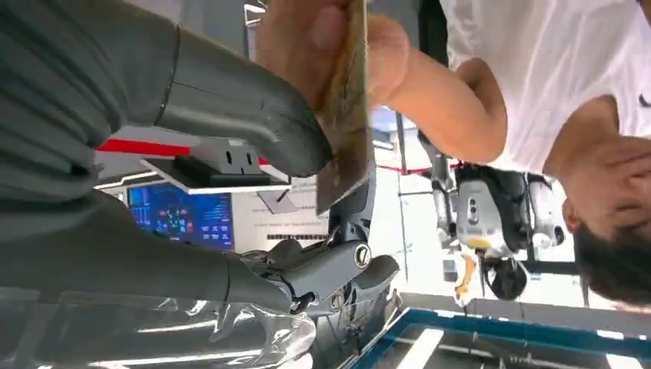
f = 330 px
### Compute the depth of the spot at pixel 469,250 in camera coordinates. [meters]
It's 1.713 meters away.

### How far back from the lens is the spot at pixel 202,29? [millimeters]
Depth: 1205 millimeters.

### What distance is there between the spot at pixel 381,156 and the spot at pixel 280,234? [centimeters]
I get 218.0 centimeters.

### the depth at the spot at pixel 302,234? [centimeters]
The camera is 560.8 centimeters from the spot at pixel 302,234.

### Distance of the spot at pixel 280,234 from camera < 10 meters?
Yes

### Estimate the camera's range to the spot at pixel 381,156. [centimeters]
I'd estimate 537.5 centimeters.

